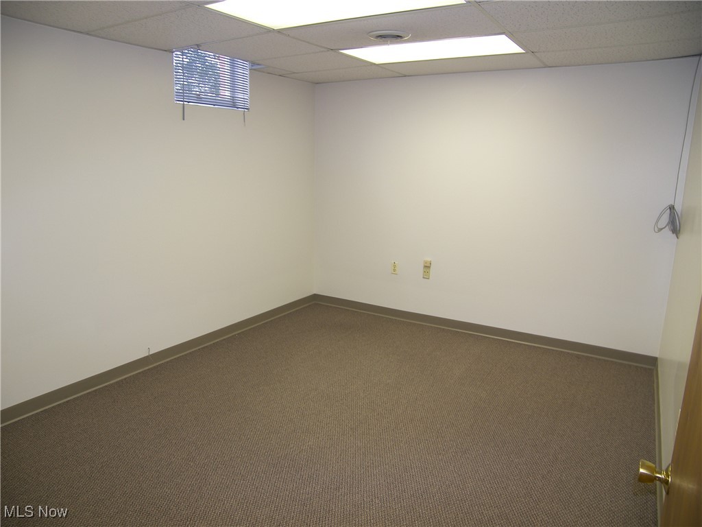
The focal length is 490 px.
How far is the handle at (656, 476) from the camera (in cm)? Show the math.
Opposite edges: (637, 473), (670, 479)
Physical size ≈ 7.2 cm
Size in pixels = √((670 - 637)² + (479 - 473)²) = 34 px
Depth = focal length × physical size / size in pixels = 490 × 7.2 / 34 = 103.8 cm
